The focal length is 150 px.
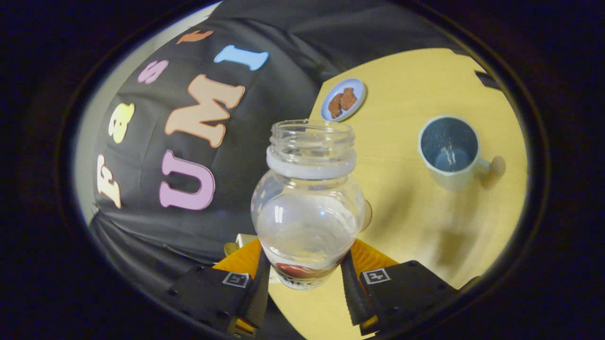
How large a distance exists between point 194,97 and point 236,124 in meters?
0.279

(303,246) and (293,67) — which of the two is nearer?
(303,246)

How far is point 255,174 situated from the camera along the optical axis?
697mm

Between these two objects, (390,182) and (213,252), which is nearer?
(390,182)

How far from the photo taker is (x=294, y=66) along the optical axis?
63.4 cm

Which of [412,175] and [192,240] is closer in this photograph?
[412,175]

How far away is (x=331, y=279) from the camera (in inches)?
11.02

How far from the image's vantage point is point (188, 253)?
55.8 cm

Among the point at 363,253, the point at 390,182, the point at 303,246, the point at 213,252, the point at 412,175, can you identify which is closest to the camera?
the point at 303,246

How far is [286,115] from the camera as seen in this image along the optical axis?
2.266ft

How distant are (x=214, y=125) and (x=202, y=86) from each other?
0.850ft

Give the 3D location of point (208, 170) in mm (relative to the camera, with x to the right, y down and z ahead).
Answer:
(-439, -28, 593)

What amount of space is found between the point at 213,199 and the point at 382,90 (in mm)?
811

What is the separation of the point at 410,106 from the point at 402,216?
26.0 cm

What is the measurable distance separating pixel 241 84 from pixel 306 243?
0.788m

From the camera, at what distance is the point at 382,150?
29.6 cm

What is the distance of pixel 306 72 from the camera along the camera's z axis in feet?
2.190

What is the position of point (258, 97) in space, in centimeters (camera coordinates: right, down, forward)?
(-22.6, -42.0, 61.4)

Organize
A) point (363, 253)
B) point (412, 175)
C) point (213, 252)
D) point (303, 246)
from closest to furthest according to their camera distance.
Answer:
1. point (303, 246)
2. point (363, 253)
3. point (412, 175)
4. point (213, 252)

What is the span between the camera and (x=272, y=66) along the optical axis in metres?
0.591

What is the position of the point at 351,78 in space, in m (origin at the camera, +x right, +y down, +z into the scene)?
(0.150, -0.374, 0.404)

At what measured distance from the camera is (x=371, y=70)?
14.95 inches

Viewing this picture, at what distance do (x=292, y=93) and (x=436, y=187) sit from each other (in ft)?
2.471
